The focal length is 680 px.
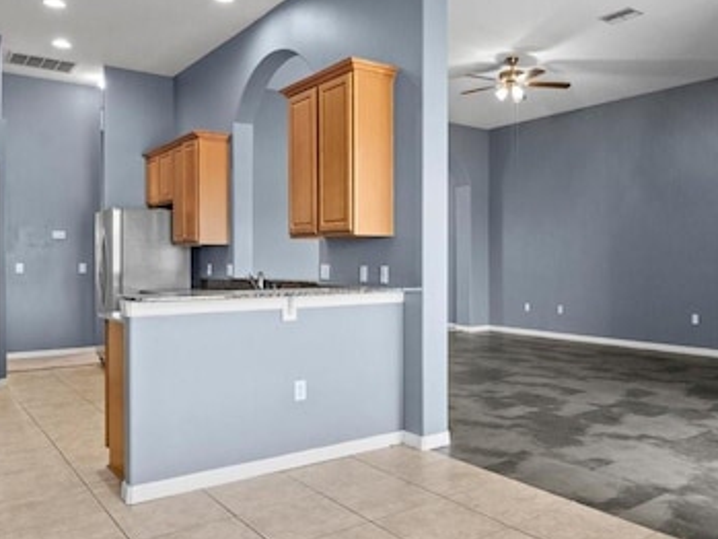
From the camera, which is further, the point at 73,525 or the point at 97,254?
the point at 97,254

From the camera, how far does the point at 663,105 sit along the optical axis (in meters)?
8.27

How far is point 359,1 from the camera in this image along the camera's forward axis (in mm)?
4771

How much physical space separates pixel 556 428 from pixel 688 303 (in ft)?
14.4

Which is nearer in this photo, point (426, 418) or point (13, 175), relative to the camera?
point (426, 418)

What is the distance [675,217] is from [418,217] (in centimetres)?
535

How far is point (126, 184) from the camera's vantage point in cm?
805

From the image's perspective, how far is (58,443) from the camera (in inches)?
187

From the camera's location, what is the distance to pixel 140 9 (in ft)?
20.1

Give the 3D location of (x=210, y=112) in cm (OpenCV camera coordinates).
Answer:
(-151, -165, 730)

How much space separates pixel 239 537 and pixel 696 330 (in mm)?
6805

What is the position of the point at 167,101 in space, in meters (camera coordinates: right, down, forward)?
(-2.22, -1.99, 8.31)

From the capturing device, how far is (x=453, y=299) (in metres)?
11.4

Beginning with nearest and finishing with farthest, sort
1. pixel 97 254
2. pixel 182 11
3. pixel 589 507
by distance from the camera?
pixel 589 507, pixel 182 11, pixel 97 254

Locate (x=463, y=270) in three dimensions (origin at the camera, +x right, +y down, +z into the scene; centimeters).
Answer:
(174, 1, 1108)

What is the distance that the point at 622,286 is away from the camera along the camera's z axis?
8.88m

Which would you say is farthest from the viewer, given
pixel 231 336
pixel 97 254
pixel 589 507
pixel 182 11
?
pixel 97 254

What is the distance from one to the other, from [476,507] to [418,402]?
106 cm

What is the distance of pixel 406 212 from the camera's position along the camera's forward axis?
4.37 metres

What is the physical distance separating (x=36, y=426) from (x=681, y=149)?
740 centimetres

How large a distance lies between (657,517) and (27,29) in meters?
6.82

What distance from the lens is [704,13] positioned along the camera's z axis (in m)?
5.71

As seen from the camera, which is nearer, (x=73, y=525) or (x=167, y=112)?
(x=73, y=525)
